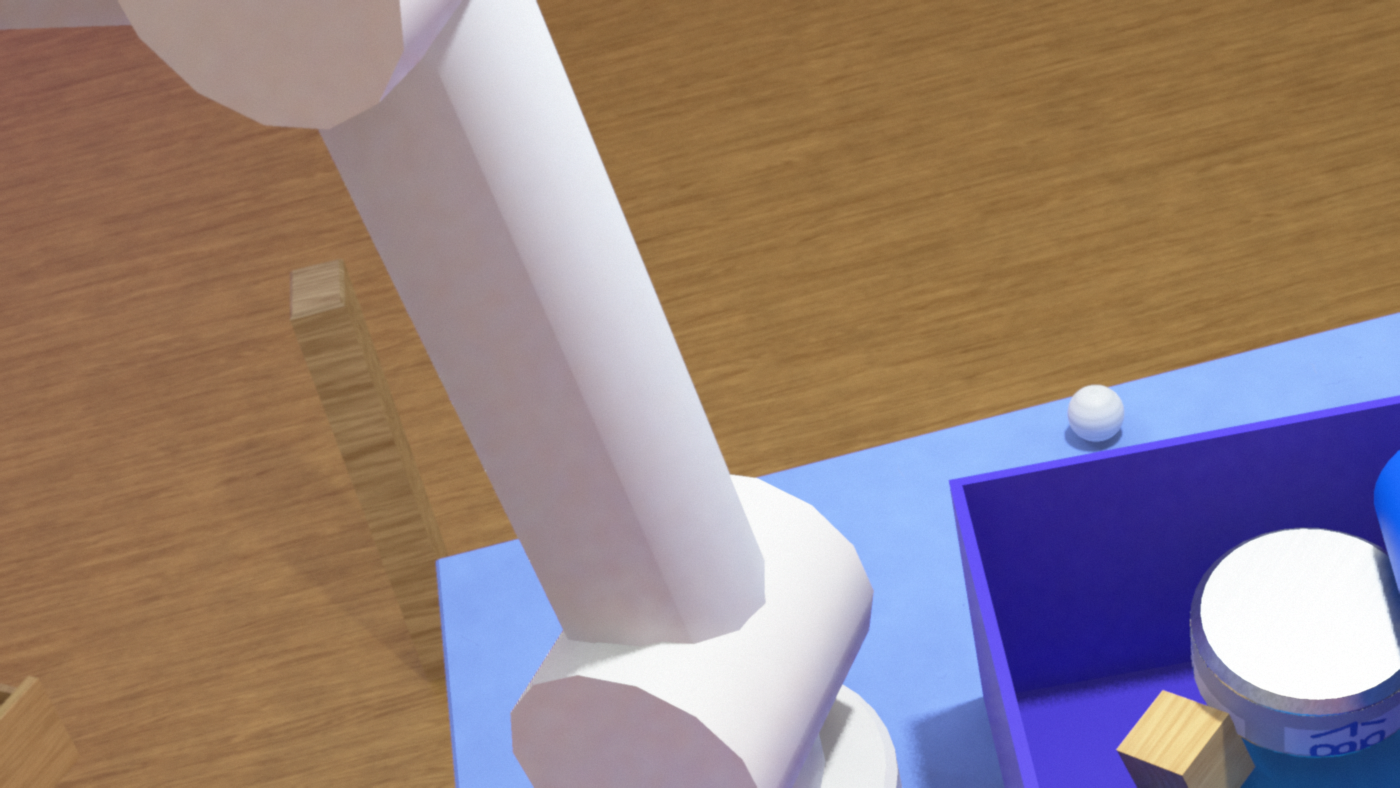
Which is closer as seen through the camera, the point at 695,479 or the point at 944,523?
the point at 695,479

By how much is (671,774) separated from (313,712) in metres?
1.67

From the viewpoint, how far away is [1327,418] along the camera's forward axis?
79.5 centimetres

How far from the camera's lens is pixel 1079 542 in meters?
0.82

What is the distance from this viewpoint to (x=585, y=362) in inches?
26.38

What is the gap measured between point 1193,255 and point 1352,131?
349 mm

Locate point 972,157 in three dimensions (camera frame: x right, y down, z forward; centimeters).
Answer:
(39.1, -33.9, 299.1)

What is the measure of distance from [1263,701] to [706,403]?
1921mm

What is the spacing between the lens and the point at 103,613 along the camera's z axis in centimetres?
254.8

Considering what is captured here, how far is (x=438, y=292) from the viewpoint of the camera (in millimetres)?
655

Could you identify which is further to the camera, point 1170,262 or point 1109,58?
point 1109,58

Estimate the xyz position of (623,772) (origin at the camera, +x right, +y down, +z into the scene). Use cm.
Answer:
(-2.7, 13.6, 75.0)

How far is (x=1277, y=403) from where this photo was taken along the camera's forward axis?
99.1 cm

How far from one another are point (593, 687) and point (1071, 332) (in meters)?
1.97

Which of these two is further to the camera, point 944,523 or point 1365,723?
point 944,523

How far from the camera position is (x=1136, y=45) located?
3153 millimetres

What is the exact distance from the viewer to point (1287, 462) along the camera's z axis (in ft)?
2.65
